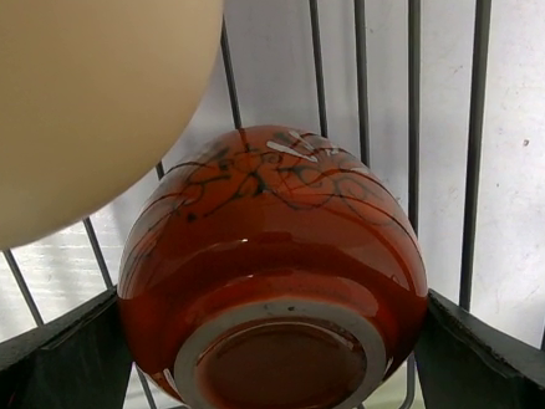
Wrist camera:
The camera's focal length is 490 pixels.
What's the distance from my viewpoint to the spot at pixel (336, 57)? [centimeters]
19.1 cm or so.

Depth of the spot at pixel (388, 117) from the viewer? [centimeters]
It's about 20.5 cm away.

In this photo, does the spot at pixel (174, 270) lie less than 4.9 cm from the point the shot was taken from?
Nope.

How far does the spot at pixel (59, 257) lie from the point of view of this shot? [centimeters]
20.5 cm, roughly.

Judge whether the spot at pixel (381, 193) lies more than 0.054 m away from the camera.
Yep.

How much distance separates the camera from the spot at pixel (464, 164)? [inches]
Roughly 8.7 in from the viewpoint.

